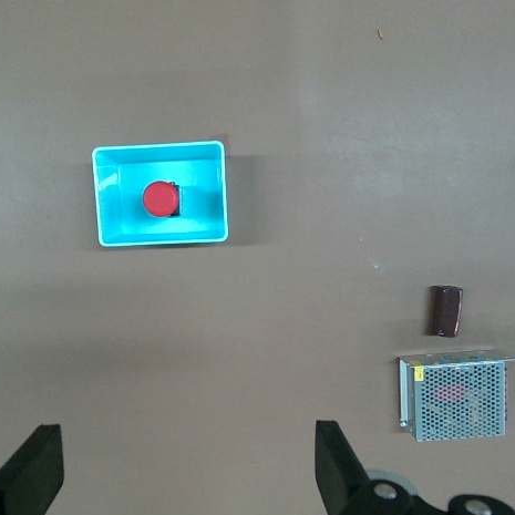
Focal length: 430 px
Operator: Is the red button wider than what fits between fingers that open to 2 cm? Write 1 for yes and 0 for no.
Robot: 1
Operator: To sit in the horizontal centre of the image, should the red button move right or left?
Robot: Right
